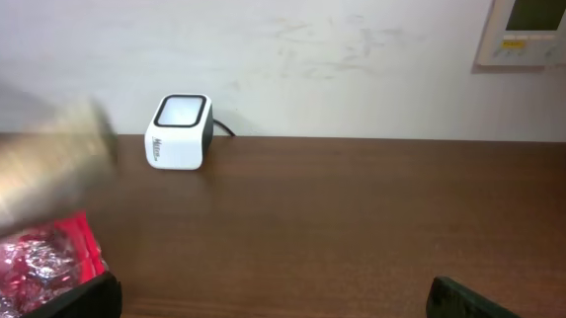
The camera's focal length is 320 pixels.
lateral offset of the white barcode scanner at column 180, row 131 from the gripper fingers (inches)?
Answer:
5.7 in to the left
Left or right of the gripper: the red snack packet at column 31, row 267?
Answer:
left
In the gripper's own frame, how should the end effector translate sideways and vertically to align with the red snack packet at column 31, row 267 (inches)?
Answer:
8.0 in to the left / 4.3 in down
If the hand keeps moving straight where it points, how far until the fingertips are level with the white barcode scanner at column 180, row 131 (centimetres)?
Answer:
39.9 cm
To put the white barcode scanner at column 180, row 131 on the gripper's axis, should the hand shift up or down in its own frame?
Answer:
down
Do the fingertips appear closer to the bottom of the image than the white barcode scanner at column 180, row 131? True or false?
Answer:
true
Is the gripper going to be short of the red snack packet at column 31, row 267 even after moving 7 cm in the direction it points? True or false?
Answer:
true
